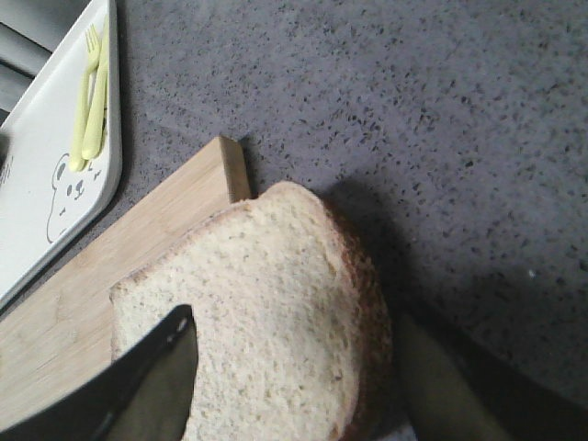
Input: how far away is the surface at [122, 386] from the camera in this shot
A: 3.7 centimetres B: 7.7 centimetres
Output: B
Input: Compared with the surface at [499, 240], is the surface at [375, 234] closer to the camera?
A: No B: Yes
Output: A
Input: Guess how far the surface at [303, 254] is from the lens.
A: 34.6 centimetres B: 16.0 centimetres
Output: B
Input: Is the surface at [478, 330] in excess of 30 centimetres from the lens?
A: Yes B: No
Output: B
Input: Measure how far the surface at [375, 234] and the surface at [394, 164] are from each other.
A: 5.0 centimetres B: 3.0 centimetres
Output: B
Input: Say how far the surface at [122, 386] is from the surface at [303, 254].
A: 5.8 centimetres B: 9.0 centimetres
Output: B
Input: Where along the depth axis is the surface at [394, 164], counting from the camera?
A: 36.7 centimetres B: 18.5 centimetres C: 51.7 centimetres D: 26.1 centimetres
Output: B
